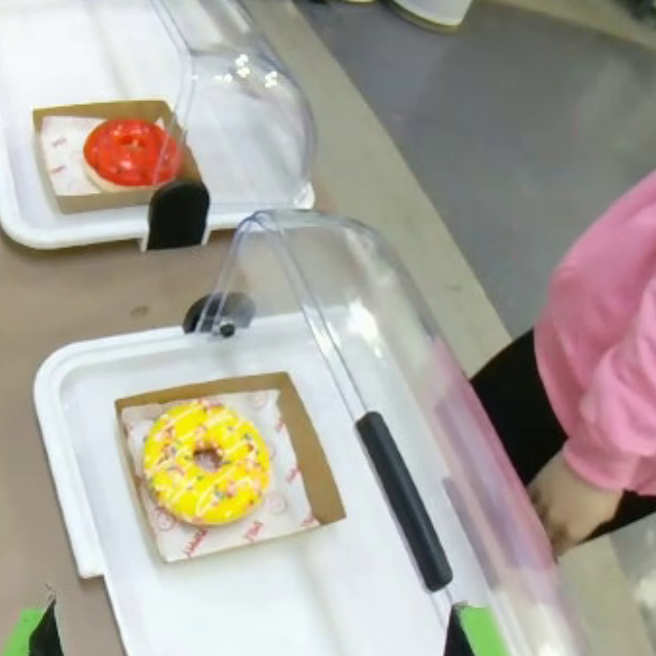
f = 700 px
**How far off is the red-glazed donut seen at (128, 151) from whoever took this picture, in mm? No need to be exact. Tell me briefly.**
Depth: 629 mm.

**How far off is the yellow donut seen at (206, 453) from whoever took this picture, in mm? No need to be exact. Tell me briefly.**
Depth: 501 mm.

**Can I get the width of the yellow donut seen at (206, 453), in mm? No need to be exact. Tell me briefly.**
Close to 90 mm.

